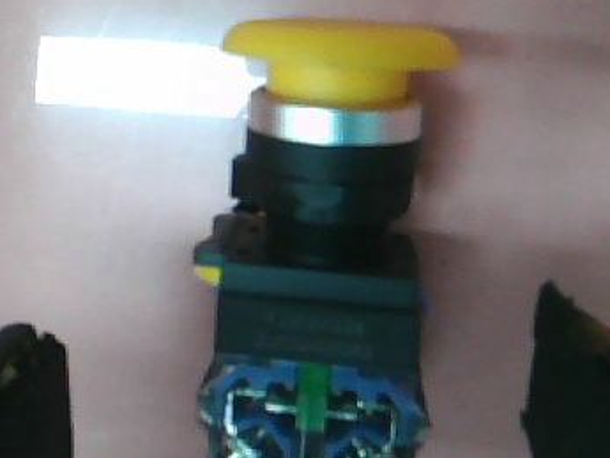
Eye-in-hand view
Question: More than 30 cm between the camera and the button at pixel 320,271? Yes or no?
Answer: No

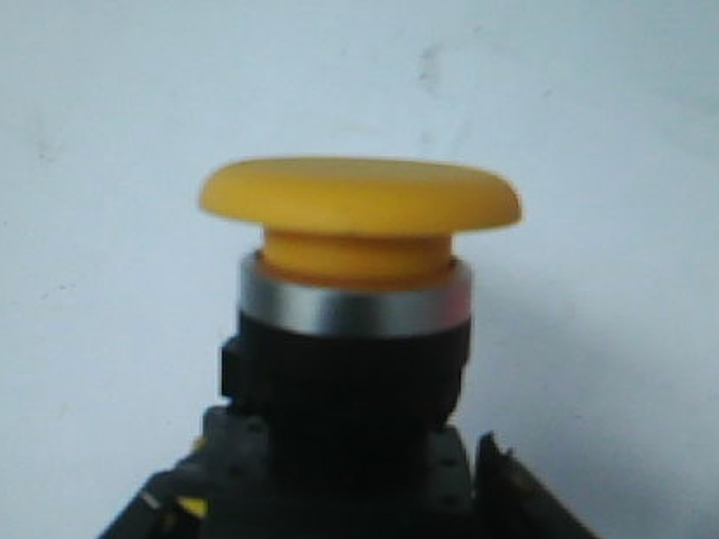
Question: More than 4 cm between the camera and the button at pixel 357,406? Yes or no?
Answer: Yes

